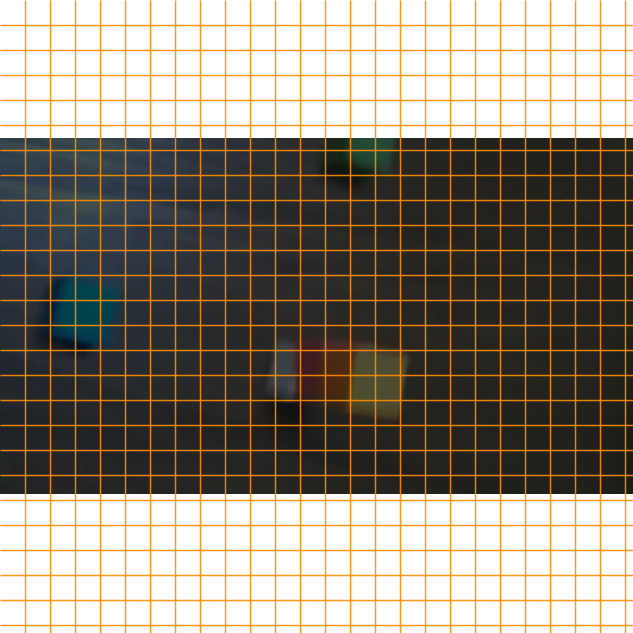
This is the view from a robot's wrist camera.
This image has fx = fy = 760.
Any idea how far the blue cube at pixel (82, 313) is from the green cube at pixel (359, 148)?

0.163 meters.

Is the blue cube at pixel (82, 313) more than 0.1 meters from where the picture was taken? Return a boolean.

True

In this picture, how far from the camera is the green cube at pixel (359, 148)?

0.389 meters.

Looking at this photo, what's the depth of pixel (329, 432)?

0.410 meters.

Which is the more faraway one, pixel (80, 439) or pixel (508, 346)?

Pixel (508, 346).

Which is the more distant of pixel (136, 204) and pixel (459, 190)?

Pixel (459, 190).

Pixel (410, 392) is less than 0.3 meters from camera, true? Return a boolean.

False

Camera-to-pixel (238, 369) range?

0.384 meters.

